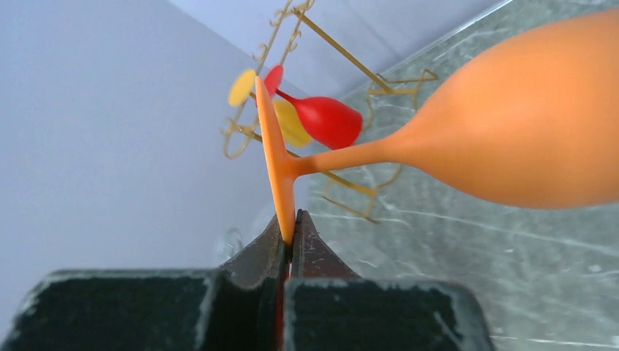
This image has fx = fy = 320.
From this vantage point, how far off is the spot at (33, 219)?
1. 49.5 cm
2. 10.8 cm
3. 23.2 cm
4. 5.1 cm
1
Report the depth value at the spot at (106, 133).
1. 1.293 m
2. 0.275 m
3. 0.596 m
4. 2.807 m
3
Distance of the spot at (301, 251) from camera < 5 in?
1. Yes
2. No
1
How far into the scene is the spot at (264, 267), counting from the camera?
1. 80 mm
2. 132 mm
1
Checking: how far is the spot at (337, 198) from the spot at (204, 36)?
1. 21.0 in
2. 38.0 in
1
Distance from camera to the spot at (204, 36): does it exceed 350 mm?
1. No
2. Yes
2
